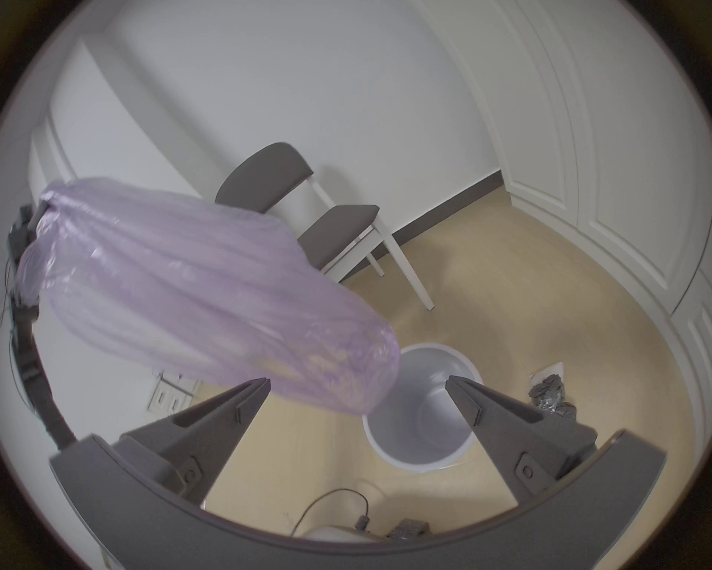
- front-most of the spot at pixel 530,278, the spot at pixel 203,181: the spot at pixel 530,278
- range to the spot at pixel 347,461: 47.6 centimetres
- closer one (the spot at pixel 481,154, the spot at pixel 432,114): the spot at pixel 432,114
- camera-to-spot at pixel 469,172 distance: 81.8 centimetres
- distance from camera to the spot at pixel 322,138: 72.1 centimetres
